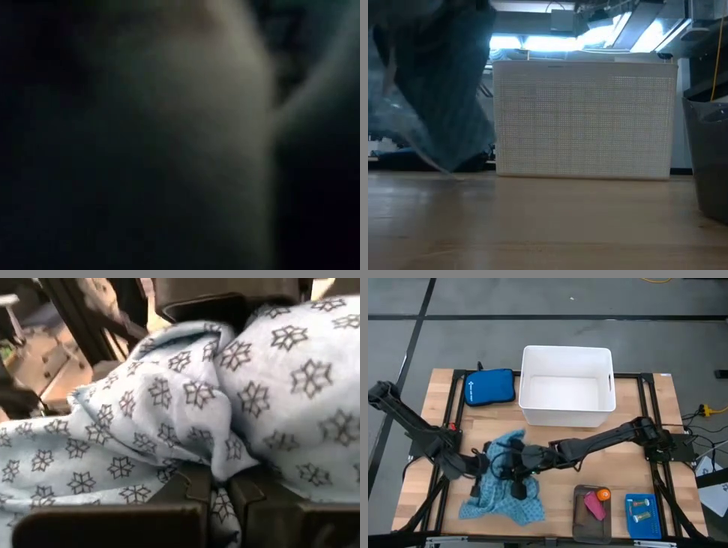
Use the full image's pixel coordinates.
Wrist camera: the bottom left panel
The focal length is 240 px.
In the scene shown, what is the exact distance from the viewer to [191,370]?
81 mm

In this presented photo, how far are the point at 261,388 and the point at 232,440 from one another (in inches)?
0.72

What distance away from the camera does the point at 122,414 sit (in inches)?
3.40

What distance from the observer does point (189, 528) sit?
3.4 cm

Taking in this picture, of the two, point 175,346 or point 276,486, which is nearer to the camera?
point 276,486

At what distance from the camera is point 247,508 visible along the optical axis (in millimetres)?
60

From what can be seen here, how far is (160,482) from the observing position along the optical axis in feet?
0.303

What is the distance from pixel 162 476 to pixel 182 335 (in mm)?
53

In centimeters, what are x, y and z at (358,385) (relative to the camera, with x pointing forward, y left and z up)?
(5.9, -4.5, 0.7)

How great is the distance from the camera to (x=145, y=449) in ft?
0.285

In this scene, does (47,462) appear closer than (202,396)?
No

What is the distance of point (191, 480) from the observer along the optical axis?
6.9cm

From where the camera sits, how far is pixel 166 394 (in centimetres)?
8.1

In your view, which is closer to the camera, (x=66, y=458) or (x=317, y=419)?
(x=317, y=419)

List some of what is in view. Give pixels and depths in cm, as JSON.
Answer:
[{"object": "cloth", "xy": [176, 413], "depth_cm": 7.8}]

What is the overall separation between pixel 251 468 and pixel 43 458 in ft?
0.277

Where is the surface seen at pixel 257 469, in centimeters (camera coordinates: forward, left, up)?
(7.7, -2.5, -1.8)

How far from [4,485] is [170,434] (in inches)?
3.18
